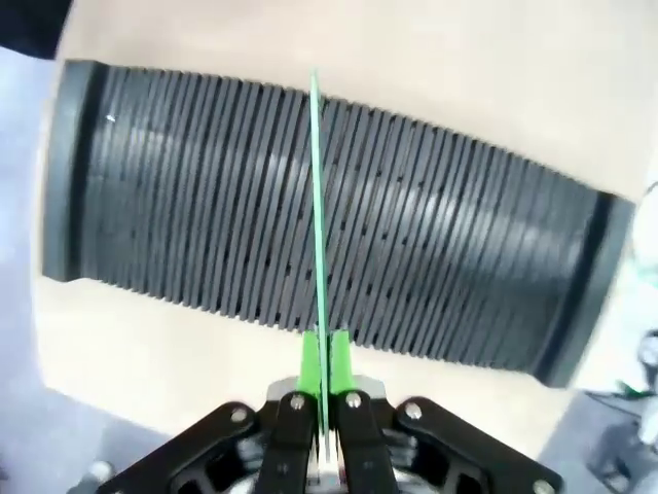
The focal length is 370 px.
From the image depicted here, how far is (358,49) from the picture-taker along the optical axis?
0.841 ft

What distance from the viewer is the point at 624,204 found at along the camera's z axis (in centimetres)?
23.9

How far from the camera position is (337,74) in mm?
261

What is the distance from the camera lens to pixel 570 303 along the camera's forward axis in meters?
0.272

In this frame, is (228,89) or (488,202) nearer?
(228,89)

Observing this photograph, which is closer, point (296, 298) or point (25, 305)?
point (296, 298)

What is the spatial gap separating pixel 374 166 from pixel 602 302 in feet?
0.761

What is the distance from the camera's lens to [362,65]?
259mm

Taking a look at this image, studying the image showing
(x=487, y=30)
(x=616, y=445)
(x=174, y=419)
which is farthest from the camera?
(x=616, y=445)

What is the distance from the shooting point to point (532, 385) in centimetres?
31.9

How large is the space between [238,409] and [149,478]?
35mm

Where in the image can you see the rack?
(308, 217)

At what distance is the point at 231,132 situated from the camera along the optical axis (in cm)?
25.1

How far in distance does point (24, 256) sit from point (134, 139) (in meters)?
1.408

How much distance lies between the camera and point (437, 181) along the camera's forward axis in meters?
0.260

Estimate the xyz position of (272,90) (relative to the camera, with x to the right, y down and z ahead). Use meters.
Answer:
(-0.039, -0.115, 0.245)

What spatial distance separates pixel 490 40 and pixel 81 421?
1.936 metres

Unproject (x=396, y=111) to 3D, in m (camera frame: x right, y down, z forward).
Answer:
(0.053, -0.108, 0.268)
